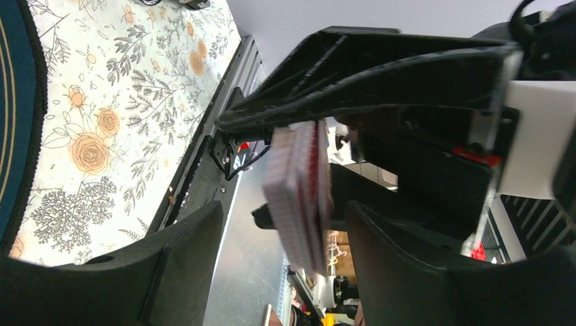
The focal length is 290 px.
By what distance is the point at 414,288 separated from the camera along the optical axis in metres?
0.07

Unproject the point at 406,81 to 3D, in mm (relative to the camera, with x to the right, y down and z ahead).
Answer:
(47, -34, 116)

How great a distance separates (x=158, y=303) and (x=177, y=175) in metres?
0.36

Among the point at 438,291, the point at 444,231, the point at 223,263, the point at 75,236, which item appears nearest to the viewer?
the point at 438,291

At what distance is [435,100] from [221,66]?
526 millimetres

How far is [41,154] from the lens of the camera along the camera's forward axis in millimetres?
240

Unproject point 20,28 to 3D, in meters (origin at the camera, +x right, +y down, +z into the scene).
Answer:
(-0.213, -0.109, 0.230)

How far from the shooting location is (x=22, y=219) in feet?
0.72

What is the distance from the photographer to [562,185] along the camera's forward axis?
4.81 inches

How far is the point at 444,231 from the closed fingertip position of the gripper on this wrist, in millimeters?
84

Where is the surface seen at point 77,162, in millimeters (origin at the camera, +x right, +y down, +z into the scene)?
(-197, -3, 269)

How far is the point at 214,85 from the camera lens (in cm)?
54.2

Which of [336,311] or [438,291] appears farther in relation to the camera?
[336,311]

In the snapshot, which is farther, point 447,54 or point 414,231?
point 414,231

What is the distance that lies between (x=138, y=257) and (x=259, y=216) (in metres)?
0.11

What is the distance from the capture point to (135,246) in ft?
0.27

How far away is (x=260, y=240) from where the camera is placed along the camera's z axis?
2.201 feet

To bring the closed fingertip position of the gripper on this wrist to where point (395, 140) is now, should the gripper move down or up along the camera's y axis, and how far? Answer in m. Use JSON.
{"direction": "up", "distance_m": 0.033}

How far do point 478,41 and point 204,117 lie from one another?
17.65 inches

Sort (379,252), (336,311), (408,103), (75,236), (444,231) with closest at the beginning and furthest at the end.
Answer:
(379,252) → (408,103) → (444,231) → (75,236) → (336,311)

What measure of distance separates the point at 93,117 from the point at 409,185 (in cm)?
29.9

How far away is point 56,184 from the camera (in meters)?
0.25

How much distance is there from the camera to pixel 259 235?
0.67 metres

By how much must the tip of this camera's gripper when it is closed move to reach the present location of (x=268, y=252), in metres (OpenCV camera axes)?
(-0.049, 0.192, 0.565)

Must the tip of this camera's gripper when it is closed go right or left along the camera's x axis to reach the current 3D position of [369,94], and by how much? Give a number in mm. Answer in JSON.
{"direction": "right", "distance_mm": 36}

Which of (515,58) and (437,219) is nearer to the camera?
(515,58)

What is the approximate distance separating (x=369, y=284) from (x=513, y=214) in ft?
15.53
